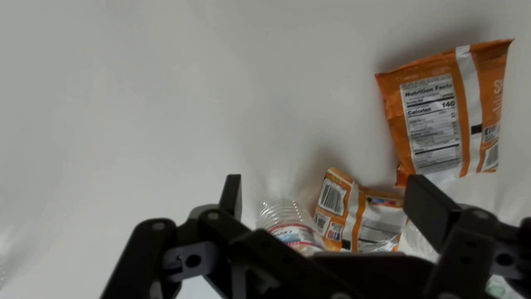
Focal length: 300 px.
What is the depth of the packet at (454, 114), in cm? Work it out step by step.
Real size ≈ 13.8 cm
Opposite edges: (443, 52), (466, 175)
Size in pixels = √((466 − 443)² + (175 − 52)²) = 125 px
Depth = focal length × real size / size in pixels = 300 × 13.8 / 125 = 33.1 cm
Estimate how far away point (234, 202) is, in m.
0.128
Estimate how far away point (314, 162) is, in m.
0.359
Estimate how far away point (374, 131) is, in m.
0.357
